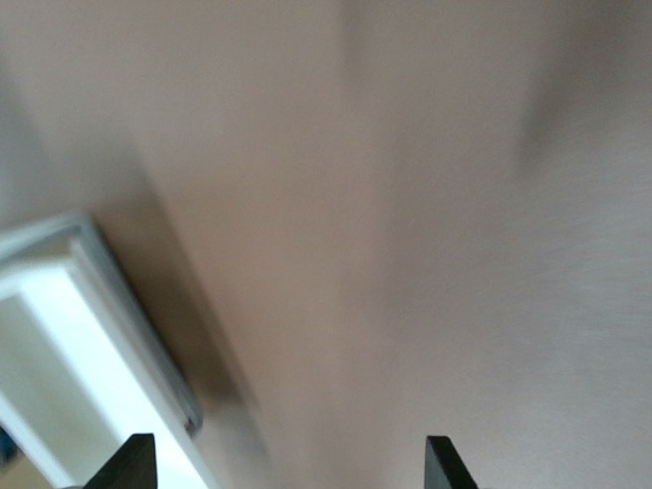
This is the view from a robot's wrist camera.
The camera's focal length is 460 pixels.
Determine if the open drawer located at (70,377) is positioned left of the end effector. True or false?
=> True
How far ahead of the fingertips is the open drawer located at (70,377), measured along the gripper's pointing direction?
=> 28.5 cm
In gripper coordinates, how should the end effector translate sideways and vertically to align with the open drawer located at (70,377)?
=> 23.9 cm left, 5.3 cm down
